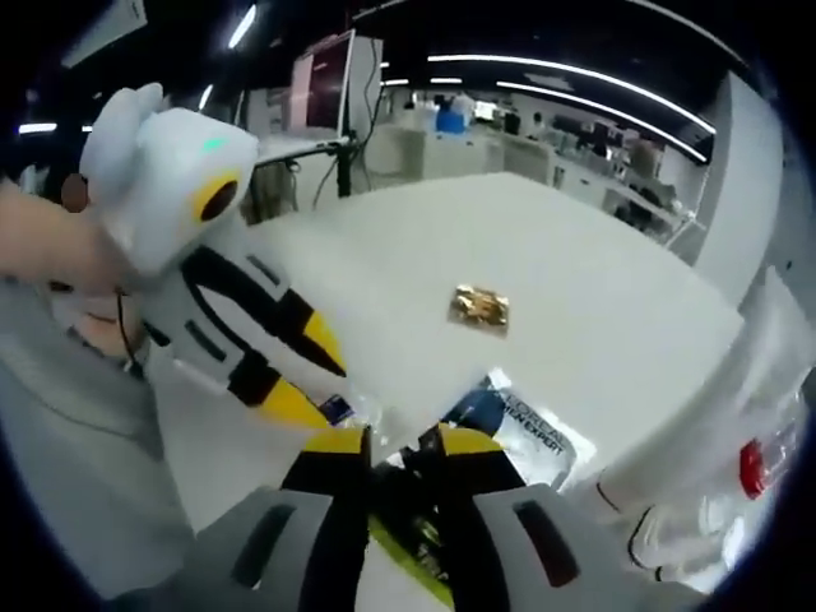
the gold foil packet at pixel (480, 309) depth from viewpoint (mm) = 286
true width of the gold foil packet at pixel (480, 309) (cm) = 6.5
